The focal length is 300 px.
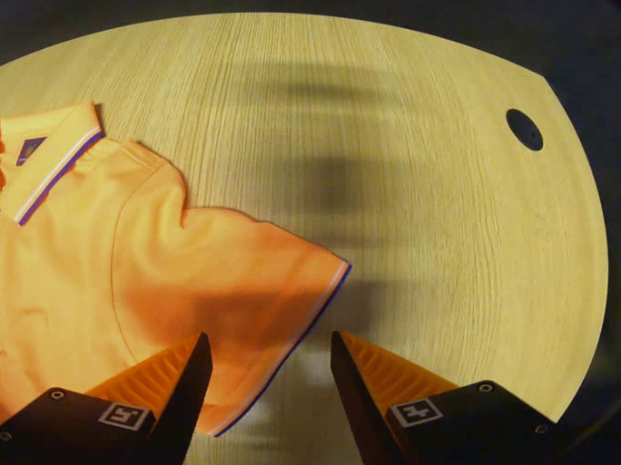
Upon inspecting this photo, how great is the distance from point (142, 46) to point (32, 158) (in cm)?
16.1

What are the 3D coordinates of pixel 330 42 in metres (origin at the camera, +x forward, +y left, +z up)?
(0.215, -0.027, 0.197)

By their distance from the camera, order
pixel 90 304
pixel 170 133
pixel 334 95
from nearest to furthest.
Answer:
pixel 90 304 < pixel 170 133 < pixel 334 95

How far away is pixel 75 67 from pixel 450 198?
371 mm

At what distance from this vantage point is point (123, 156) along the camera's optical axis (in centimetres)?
15.4

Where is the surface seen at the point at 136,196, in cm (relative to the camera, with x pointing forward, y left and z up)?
(14.6, 10.0, 2.3)

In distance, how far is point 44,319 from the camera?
0.119 m

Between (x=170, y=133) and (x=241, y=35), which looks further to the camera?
(x=241, y=35)

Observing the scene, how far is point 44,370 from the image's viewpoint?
0.114 meters

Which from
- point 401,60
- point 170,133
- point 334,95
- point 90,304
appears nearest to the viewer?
point 90,304

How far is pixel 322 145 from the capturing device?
18.4cm

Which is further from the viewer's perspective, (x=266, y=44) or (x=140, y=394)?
(x=266, y=44)

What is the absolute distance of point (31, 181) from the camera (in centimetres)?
13.6

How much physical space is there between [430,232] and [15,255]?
0.962ft

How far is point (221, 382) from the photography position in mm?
141

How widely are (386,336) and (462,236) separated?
91mm

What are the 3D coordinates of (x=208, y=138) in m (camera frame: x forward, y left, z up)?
(0.175, 0.066, 0.071)

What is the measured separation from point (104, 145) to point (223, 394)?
203mm

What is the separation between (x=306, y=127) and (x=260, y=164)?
0.149 feet

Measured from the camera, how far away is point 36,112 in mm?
159

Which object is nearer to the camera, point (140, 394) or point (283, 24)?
point (140, 394)

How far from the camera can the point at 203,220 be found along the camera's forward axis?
0.530 feet

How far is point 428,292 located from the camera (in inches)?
6.69
